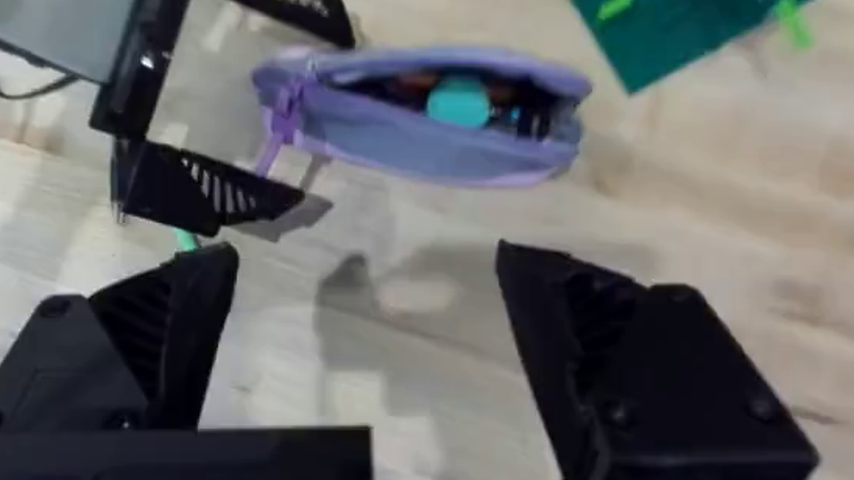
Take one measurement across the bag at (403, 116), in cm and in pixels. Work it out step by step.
True span ≈ 19.8 cm
Opposite edges: (267, 116), (574, 116)
Apparent span = 574 - 267 = 307 px
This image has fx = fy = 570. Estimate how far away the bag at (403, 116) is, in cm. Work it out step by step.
Depth = focal length × true span / apparent span = 570 × 19.8 / 307 = 36.8 cm
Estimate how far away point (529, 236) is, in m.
0.411
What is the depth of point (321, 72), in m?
0.331
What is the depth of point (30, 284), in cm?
43.1
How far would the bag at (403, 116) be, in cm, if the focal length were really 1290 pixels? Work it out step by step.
Depth = focal length × true span / apparent span = 1290 × 19.8 / 307 = 83.2 cm
